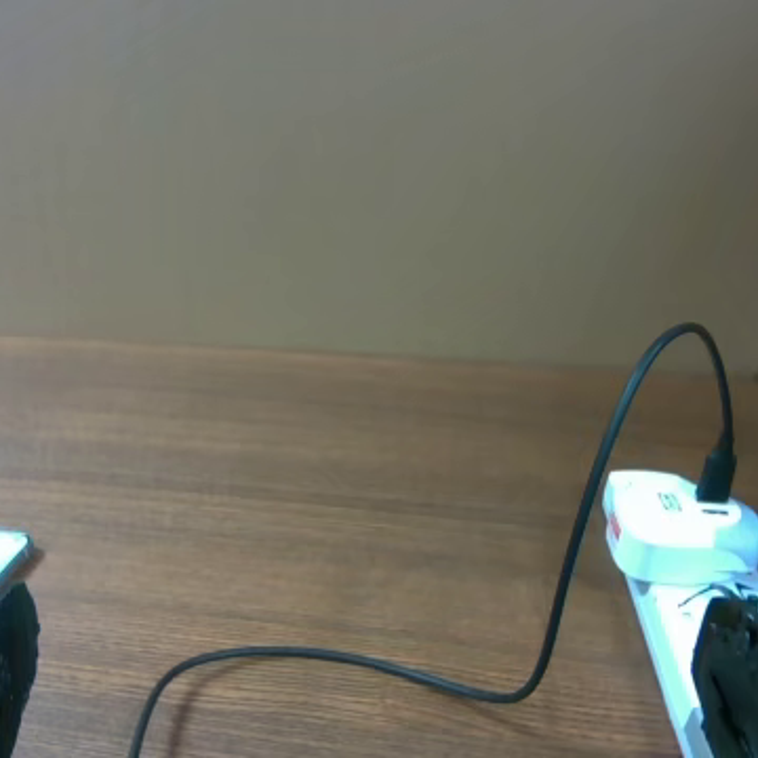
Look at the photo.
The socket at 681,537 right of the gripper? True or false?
true
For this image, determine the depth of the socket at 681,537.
Depth: 32.7 cm.
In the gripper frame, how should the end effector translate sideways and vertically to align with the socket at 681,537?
It's 14.9 cm right and 13.5 cm down.
